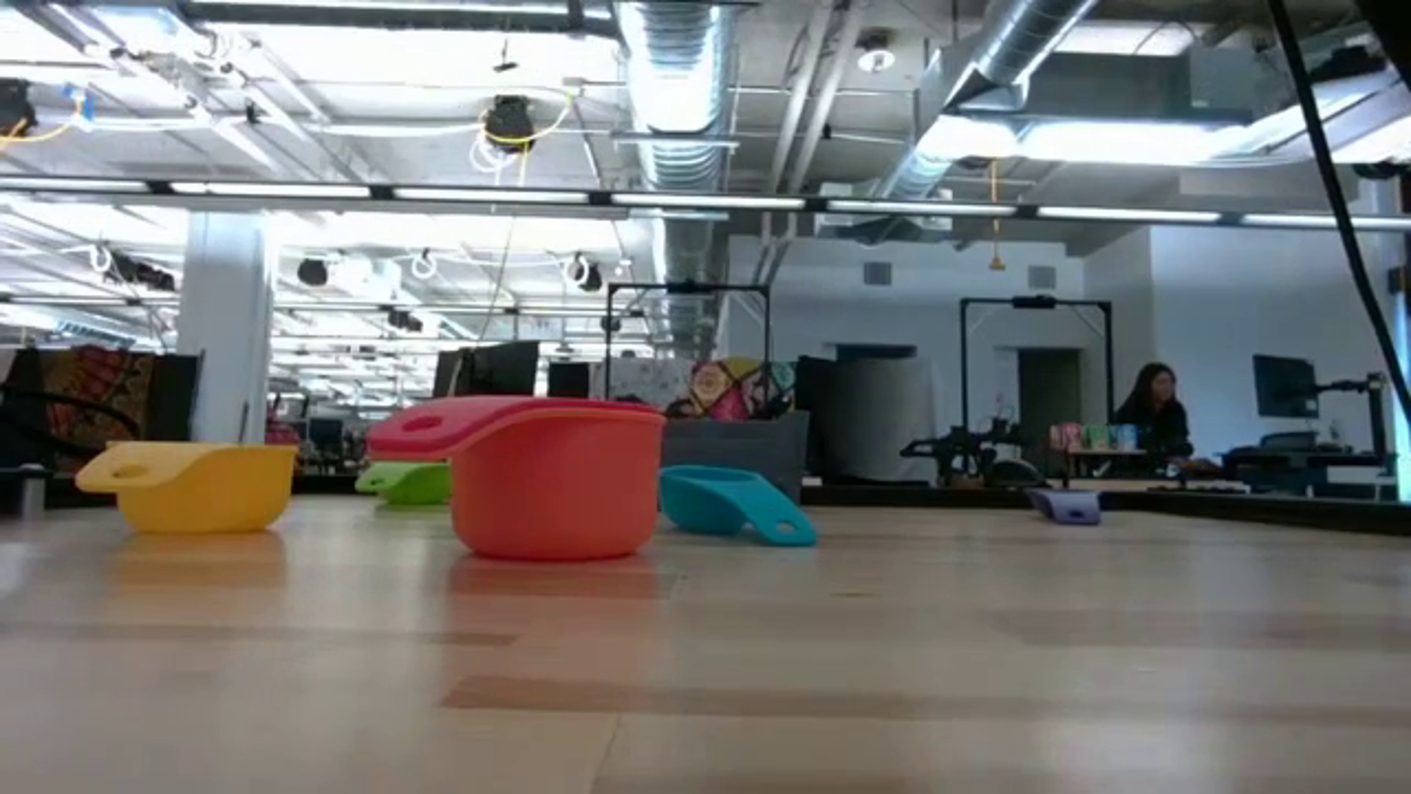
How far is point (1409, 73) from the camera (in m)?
0.334
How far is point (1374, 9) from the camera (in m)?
0.326
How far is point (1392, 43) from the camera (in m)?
0.330
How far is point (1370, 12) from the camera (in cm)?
32.7
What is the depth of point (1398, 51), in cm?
33.1
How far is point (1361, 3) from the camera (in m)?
0.327
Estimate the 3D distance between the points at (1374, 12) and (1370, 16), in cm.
0.2
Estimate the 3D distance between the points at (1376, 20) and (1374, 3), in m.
0.009
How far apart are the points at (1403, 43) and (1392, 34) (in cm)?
0.6
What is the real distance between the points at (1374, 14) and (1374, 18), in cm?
0.2
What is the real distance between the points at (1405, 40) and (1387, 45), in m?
0.006
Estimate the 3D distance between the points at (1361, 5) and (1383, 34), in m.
0.017
